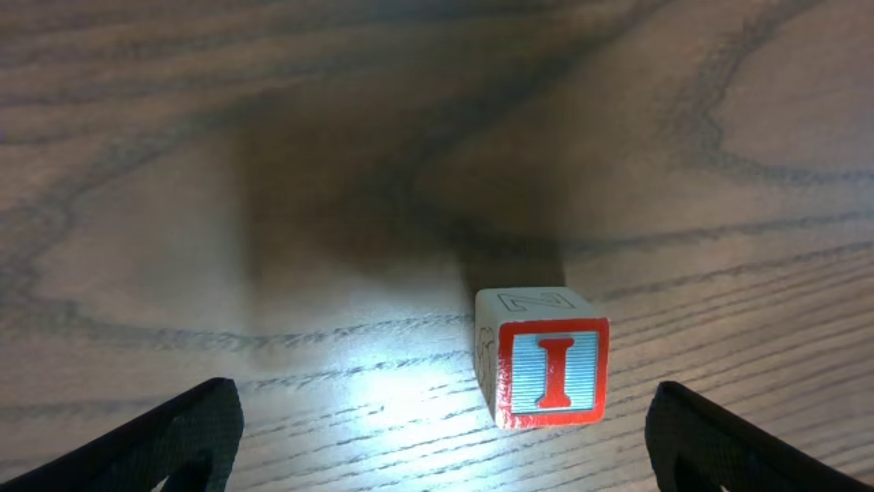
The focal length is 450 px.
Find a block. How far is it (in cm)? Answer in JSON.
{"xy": [541, 334], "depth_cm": 10.9}
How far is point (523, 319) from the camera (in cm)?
10.9
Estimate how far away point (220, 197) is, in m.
0.125
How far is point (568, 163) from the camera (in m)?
0.135
